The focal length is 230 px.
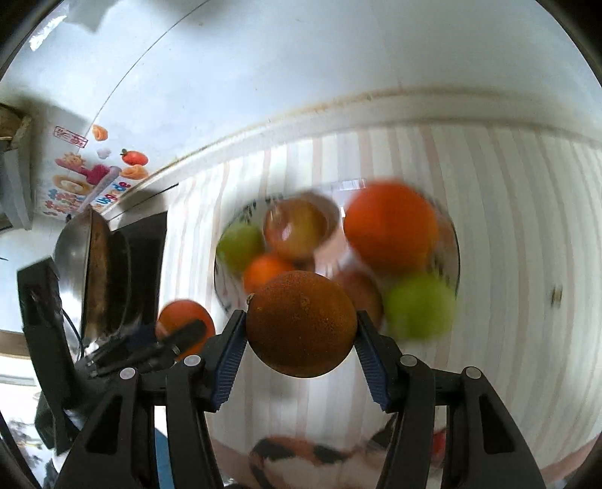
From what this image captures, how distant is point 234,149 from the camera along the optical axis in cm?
31.9

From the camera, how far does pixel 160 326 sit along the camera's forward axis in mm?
172

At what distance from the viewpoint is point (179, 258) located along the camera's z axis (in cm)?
36.5

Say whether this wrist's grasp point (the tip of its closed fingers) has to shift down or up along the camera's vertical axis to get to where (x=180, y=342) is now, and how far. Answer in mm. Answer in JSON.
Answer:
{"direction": "down", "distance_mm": 28}

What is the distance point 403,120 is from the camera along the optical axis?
0.228m

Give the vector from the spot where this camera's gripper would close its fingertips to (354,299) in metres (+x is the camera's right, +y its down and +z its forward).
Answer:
(0.038, -0.005, 0.031)

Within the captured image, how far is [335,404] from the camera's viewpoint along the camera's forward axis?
8.32 inches

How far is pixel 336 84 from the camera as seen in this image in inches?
8.03

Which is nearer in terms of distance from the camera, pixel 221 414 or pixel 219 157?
pixel 221 414

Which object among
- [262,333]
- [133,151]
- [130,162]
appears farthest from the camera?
[130,162]

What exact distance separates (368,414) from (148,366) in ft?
0.690

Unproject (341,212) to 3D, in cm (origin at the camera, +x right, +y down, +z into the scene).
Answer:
(4.4, -4.5, 23.7)

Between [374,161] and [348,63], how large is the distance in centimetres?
11.8

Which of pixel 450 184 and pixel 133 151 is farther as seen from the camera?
pixel 133 151

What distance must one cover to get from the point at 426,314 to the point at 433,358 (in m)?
0.088

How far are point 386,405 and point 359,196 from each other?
150 millimetres

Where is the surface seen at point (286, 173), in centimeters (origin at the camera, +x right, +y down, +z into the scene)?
(-1.6, -10.8, 29.3)

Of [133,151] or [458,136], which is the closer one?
[458,136]

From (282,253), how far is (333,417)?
0.187 m

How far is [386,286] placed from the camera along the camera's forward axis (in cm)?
16.7

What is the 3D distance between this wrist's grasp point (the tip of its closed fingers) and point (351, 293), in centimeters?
5.0

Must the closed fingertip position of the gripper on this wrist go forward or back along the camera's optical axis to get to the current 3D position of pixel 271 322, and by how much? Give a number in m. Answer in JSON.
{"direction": "back", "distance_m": 0.041}

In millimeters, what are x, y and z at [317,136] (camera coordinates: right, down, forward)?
(25, -160, 283)

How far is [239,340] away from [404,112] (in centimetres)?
28.3

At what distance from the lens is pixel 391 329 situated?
15.6cm

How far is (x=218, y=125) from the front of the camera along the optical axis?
0.904 feet

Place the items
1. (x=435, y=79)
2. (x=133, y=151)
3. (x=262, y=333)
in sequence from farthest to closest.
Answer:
(x=133, y=151)
(x=435, y=79)
(x=262, y=333)
